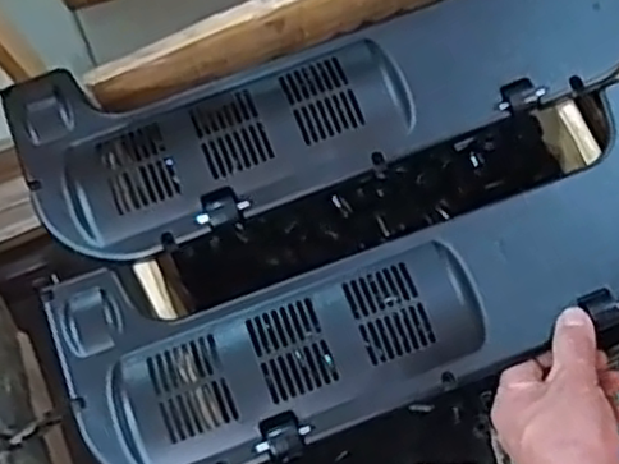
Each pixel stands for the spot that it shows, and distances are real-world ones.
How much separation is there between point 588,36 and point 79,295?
420 millimetres

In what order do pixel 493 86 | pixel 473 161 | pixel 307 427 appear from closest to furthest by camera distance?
pixel 307 427
pixel 493 86
pixel 473 161

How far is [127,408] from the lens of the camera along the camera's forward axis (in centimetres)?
59.4

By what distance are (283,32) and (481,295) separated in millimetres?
296

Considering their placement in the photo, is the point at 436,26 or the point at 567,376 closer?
the point at 567,376

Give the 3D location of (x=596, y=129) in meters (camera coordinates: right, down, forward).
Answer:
(0.222, -0.079, 0.653)

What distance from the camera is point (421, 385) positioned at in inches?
22.97

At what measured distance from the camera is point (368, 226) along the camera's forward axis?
0.757 m

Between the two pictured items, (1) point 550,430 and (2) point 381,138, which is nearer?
(1) point 550,430

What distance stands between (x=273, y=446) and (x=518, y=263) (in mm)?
212

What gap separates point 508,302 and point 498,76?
6.93 inches

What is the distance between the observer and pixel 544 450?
0.517 m

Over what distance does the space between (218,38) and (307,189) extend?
0.148 meters

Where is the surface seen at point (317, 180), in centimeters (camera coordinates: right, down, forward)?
(0.7, -3.7, 63.6)

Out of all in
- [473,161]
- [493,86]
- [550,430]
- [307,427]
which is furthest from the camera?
[473,161]

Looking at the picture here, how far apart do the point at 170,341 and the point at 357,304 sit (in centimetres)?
13.1

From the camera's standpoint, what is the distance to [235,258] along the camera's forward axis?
2.490 feet

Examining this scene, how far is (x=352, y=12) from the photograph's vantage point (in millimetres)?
742

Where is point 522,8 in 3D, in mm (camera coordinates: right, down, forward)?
(166, -175, 667)

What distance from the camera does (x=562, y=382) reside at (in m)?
0.540

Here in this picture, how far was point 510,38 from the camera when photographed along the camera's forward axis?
2.160 ft

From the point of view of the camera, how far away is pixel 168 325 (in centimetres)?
62.2

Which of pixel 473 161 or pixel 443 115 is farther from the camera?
pixel 473 161
